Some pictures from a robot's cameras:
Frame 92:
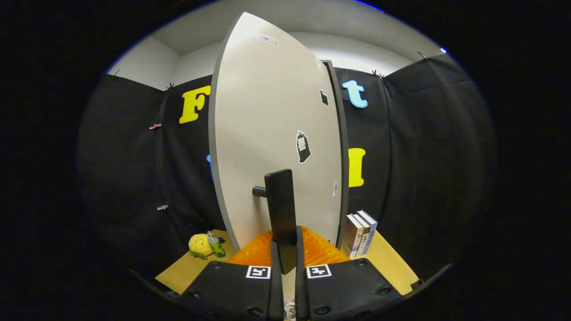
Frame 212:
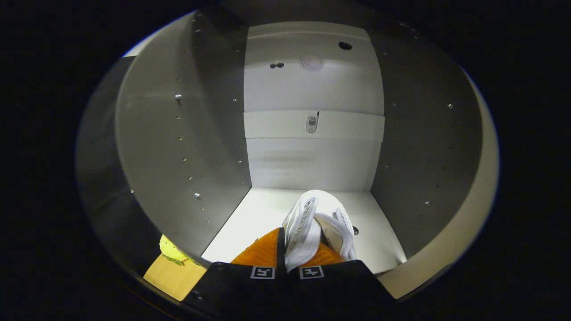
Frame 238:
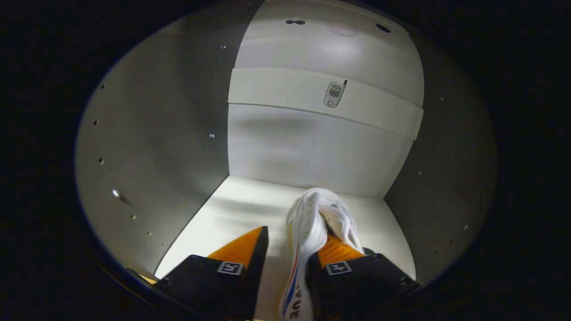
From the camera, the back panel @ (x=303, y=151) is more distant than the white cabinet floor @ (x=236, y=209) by 39 mm.
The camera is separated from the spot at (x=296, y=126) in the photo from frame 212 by 326 mm.
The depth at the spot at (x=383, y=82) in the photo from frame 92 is 849 mm.
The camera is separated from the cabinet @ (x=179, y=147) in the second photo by 152 mm.
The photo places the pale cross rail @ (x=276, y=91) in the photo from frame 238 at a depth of 191 mm.
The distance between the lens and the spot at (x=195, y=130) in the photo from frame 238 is 149 mm.
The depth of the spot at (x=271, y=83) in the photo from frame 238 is 185 mm.
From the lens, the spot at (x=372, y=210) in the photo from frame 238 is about 240 mm away.
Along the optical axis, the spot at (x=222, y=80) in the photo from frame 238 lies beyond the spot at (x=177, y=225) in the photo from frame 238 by 38 mm.
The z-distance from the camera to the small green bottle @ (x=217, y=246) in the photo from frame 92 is 556 mm.
